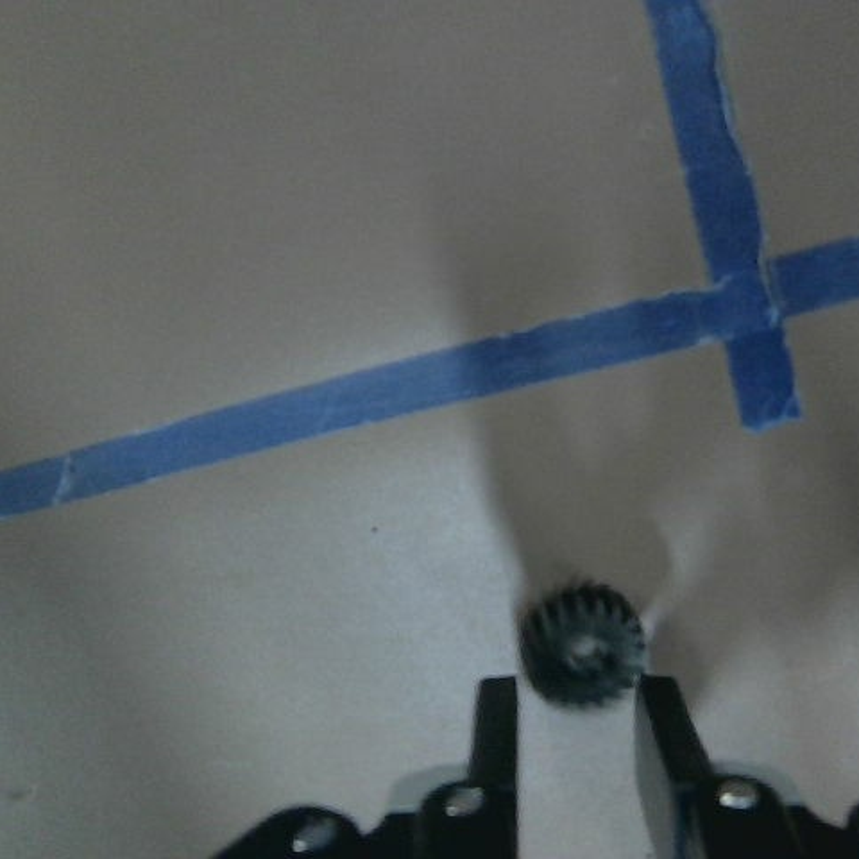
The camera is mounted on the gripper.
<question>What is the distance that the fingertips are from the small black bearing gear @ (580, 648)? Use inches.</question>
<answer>Looks like 0.8 in.</answer>
